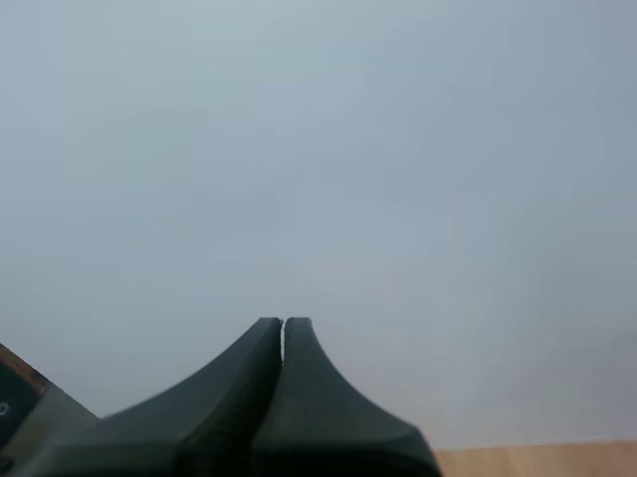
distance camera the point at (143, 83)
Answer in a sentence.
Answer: The z-distance from the camera to the point at (143, 83) is 25.9 centimeters.
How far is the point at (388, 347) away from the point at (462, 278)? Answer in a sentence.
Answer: Going straight from the point at (388, 347) to the point at (462, 278) covers 11.4 centimeters.
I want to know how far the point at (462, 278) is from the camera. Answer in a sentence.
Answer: Measured from the camera, the point at (462, 278) is 34.5 centimeters away.
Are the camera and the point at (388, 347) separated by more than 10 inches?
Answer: Yes
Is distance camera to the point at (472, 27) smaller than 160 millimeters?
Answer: No
